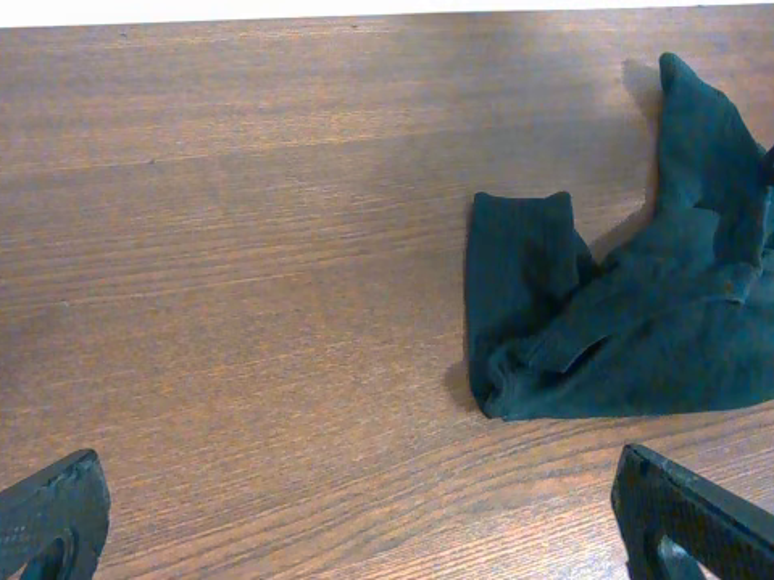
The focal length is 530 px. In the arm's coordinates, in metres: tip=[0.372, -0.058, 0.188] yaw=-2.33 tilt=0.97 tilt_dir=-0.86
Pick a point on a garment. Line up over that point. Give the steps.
Garment: at (719, 314)
Where the gripper would land: (305, 543)
Offset right in the picture: about 0.273 m
Offset up in the picture: about 0.144 m
Picture right, in the arm's axes = (cos(yaw), sin(yaw)) = (cos(-2.33), sin(-2.33)) = (-0.688, -0.725)
Picture up, in the arm's axes = (-sin(yaw), cos(yaw)) = (0.725, -0.688)
Move = offset right * picture right + offset up * picture up = 0.273 * (-0.688, -0.725) + 0.144 * (0.725, -0.688) = (-0.083, -0.297) m
Goal = tip + move = (0.372, -0.058) + (-0.083, -0.297) = (0.289, -0.355) m
Distance to move = sqrt((-0.083)^2 + (-0.297)^2) = 0.308 m
Lined up to begin with (within 0.02 m)? 0.308 >= 0.02, so no
